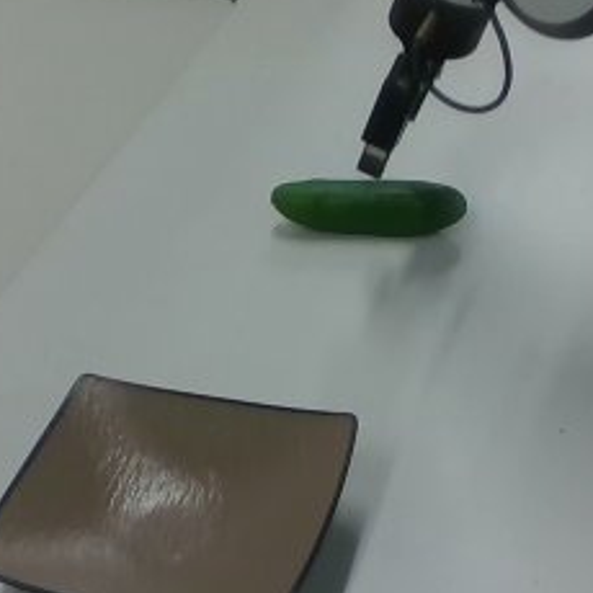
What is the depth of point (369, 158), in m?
1.27
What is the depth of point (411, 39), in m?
1.21
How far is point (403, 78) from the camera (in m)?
1.21
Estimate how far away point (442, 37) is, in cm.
119.7
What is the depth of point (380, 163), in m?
1.27
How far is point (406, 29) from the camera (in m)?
1.21
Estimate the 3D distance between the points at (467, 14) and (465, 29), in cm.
1.5
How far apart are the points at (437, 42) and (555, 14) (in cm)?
17.7
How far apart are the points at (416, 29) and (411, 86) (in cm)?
4.4
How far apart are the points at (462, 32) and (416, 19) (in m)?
0.04
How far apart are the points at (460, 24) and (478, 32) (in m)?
0.02
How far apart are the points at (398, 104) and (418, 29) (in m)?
0.06
